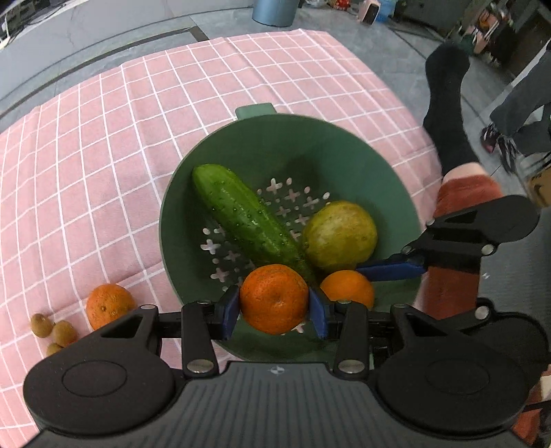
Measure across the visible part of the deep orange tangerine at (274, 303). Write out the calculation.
Actual size ~ 4.1 cm
Edge pixels: (274, 264), (274, 335)
Size in the image = 335 - 264 = 71 px
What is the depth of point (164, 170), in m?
0.24
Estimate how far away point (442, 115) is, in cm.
32.1
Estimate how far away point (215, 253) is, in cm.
22.4
